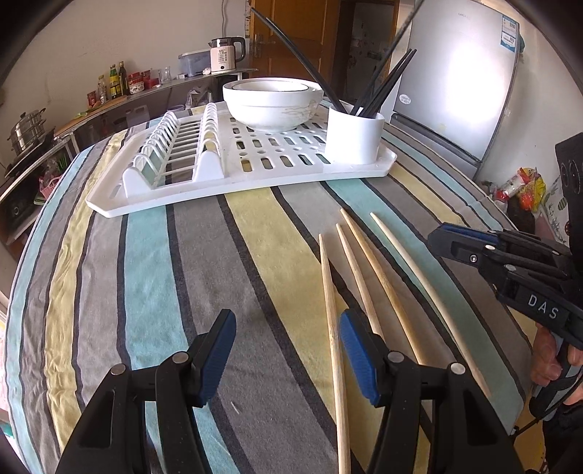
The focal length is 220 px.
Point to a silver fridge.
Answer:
(463,73)

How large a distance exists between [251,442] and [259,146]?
0.310 m

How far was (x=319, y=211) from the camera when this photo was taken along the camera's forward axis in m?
0.199

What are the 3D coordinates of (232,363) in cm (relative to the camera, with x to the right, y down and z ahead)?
(-3.2, 6.2, 11.5)

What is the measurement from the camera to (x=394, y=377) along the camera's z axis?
64mm

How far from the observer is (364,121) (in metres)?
0.201

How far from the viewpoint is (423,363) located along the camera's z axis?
4.52 inches

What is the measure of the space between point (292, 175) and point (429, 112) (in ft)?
3.129

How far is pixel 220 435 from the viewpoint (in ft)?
0.286

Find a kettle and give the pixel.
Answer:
[222, 55]

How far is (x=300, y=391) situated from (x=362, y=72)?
4156 millimetres

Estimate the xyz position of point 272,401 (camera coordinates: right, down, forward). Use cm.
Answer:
(-0.9, 8.0, 10.3)

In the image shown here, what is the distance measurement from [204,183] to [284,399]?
0.190 meters

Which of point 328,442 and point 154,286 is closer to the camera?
point 328,442

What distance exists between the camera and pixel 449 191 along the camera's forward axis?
0.261 m

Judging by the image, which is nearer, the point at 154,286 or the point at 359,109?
the point at 154,286

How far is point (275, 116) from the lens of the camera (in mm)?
263

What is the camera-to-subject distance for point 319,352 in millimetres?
123

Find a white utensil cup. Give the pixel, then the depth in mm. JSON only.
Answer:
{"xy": [353, 137], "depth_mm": 219}

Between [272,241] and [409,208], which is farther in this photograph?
[409,208]

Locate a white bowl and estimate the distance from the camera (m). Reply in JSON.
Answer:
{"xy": [272, 102], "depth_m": 0.239}

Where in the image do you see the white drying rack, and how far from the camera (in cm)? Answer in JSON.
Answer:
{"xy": [237, 171], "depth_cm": 22.1}
